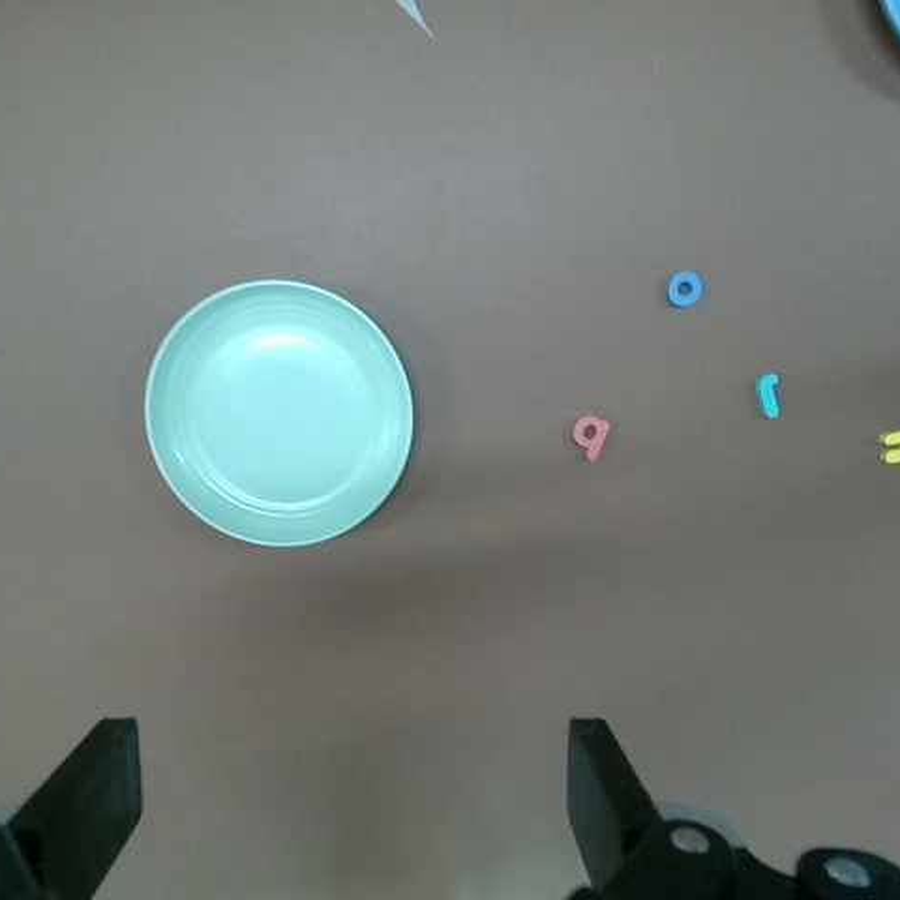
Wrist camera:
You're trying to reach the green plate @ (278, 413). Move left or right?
left

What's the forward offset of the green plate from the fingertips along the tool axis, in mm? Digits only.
399

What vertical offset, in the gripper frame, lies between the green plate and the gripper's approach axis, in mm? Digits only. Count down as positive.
-62

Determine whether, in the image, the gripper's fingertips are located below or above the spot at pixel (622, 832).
above

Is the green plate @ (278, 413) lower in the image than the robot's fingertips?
no

